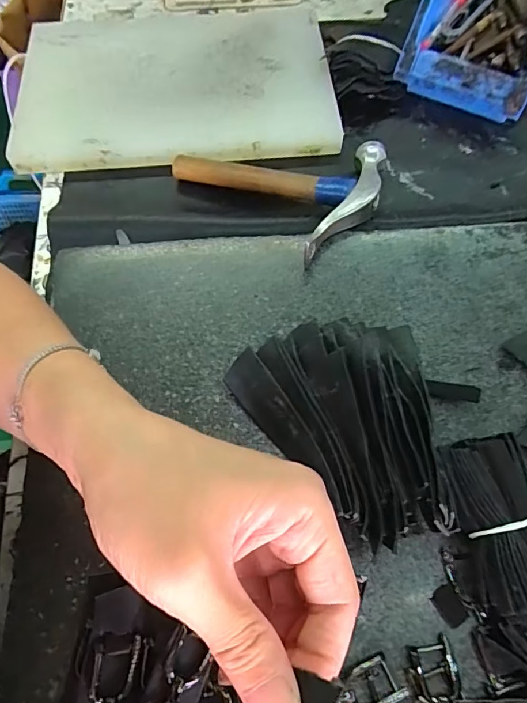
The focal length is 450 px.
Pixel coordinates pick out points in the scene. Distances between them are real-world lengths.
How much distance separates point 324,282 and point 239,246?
74 millimetres

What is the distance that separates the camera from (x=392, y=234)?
14.26 inches

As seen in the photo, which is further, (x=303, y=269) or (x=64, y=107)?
(x=64, y=107)

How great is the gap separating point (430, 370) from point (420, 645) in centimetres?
16.5

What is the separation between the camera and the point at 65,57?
46.6 cm

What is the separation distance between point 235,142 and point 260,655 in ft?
1.284

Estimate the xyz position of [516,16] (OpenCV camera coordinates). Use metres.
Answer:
(0.231, -0.303, 0.439)

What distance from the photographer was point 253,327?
1.063ft

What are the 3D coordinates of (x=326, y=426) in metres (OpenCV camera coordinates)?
(0.037, 0.045, 0.261)

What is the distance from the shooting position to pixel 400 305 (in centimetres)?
33.1

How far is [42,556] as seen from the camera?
0.829ft

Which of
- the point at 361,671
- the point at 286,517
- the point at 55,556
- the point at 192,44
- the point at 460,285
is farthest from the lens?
the point at 192,44

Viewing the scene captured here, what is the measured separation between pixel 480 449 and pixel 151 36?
19.46 inches

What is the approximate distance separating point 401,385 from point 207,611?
0.620 feet

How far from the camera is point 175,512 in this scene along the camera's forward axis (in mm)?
136

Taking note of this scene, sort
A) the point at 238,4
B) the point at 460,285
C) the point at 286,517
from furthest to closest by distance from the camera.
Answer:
the point at 238,4, the point at 460,285, the point at 286,517

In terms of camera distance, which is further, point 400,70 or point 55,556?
point 400,70

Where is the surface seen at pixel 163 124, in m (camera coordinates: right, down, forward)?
(-0.090, -0.200, 0.419)

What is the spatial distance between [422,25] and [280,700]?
0.504m

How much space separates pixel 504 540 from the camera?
227 mm

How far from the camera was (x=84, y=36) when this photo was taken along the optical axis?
481mm

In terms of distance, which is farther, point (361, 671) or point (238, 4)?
point (238, 4)

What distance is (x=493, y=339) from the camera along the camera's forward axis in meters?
0.317
